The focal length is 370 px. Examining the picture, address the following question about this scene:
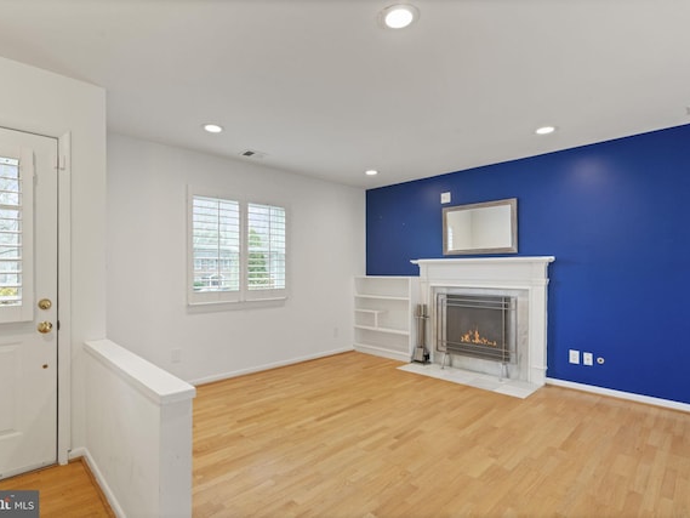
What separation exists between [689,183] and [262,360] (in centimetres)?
468

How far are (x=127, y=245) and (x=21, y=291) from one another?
1.37 metres

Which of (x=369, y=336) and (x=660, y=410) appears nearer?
(x=660, y=410)

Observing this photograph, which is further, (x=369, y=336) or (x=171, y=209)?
(x=369, y=336)

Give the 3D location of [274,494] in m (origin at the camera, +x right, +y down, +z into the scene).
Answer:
(-0.40, 1.33, 2.10)

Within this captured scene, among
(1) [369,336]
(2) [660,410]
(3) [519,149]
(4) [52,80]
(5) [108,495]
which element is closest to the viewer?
(5) [108,495]

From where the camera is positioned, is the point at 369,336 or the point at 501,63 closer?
the point at 501,63

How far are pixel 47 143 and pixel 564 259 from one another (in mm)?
4613

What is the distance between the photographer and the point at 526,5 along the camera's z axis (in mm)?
1756

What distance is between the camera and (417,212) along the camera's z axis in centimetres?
534

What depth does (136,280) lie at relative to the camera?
141 inches

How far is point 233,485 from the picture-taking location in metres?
2.18

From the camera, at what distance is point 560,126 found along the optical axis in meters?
3.34

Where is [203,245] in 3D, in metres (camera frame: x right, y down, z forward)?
(-1.54, -0.14, 4.03)

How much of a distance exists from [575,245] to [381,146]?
2.29m

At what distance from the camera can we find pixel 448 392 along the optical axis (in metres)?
3.82

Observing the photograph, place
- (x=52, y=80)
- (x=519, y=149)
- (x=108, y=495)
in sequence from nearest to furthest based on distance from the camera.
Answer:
(x=108, y=495) < (x=52, y=80) < (x=519, y=149)

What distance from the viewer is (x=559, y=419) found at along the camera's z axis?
10.3 feet

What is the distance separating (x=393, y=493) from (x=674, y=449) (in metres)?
2.11

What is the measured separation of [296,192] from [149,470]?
389cm

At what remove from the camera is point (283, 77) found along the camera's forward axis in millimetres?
2440

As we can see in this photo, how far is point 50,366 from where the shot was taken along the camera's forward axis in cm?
233

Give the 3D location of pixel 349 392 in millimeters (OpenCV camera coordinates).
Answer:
(49, 1366, 3799)
